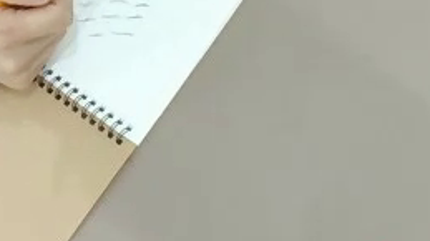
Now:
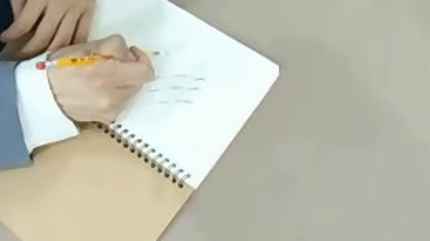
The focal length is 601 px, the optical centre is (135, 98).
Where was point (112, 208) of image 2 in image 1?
[34, 170]
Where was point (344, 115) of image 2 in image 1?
[324, 52]
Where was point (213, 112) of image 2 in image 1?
[158, 47]
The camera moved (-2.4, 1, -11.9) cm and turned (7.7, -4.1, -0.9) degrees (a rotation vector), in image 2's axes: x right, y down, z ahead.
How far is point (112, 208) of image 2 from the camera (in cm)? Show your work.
Same point in image 1: (34, 170)
Lens distortion: small
Corrected for the turn = (34, 170) rotated by (-7.7, 4.1, 0.9) degrees = (74, 251)
Shift in y = 251 − 208 = 43 px
Pixels from centre = 251 − 98 = 153 px
Depth = (focal length × move down − pixels from centre × move ahead) ÷ shift = (601 × 1 − 153 × (-11.9)) ÷ 43 = (601 − (-1820.7)) ÷ 43 = 2421.7 ÷ 43 = 56.3 cm
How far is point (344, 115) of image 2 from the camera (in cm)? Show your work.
Same point in image 1: (324, 52)
Lens distortion: too large to triangulate
Depth by eye ≈ 54.0 cm
